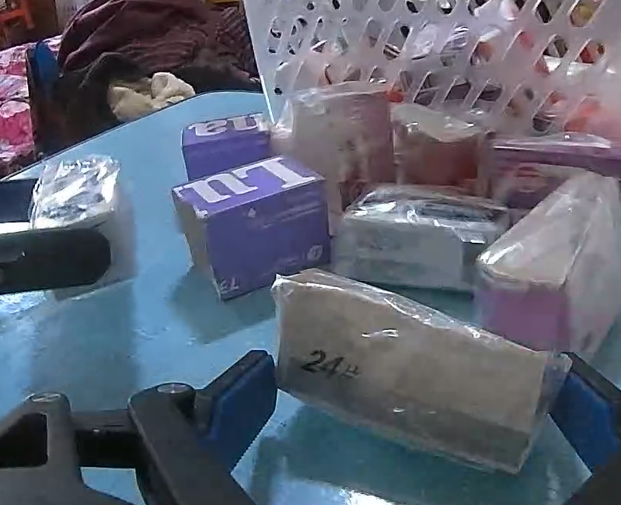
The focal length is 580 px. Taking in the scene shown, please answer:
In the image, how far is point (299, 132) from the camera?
252 mm

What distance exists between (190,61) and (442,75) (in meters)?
1.23

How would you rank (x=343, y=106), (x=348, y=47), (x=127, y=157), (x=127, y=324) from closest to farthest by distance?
(x=127, y=324), (x=343, y=106), (x=348, y=47), (x=127, y=157)

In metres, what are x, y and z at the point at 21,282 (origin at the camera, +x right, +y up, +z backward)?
(-0.086, -0.009, -0.156)

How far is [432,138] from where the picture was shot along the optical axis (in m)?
0.24

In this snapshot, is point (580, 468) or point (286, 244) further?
point (286, 244)

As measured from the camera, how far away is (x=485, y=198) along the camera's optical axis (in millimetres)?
225

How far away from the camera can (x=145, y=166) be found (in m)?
0.38

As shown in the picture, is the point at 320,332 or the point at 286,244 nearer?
the point at 320,332

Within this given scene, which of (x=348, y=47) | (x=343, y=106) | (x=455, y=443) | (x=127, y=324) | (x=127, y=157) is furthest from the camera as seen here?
(x=127, y=157)

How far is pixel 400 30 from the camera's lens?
0.889ft

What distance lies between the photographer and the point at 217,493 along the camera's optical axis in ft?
0.22

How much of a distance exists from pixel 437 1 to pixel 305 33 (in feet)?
0.28

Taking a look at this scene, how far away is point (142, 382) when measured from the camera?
191 millimetres

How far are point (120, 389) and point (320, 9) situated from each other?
21.4cm

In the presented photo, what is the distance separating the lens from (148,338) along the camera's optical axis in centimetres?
21.2

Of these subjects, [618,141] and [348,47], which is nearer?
[618,141]

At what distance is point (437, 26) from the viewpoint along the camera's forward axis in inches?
10.12

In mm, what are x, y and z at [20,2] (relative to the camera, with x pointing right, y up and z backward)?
(-1884, 1496, -3075)

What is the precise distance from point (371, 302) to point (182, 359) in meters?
0.10

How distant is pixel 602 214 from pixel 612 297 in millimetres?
28

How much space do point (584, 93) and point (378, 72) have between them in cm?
10.9

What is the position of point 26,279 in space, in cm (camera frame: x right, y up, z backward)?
(-8.5, -0.9, -15.7)
